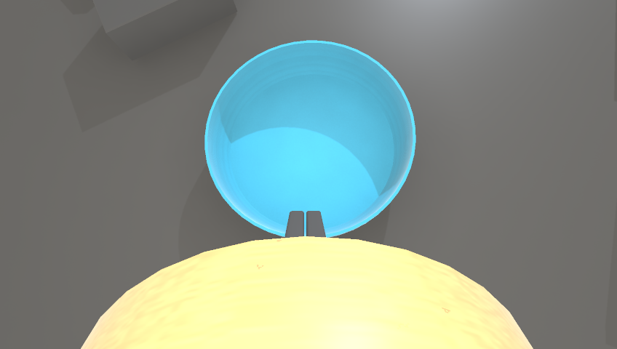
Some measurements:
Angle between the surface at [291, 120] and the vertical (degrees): 90°
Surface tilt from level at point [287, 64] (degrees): 74°
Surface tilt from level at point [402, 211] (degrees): 0°
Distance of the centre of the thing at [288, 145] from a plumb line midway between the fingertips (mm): 51 millimetres
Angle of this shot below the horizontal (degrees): 75°
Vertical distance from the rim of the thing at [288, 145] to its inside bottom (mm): 23 millimetres
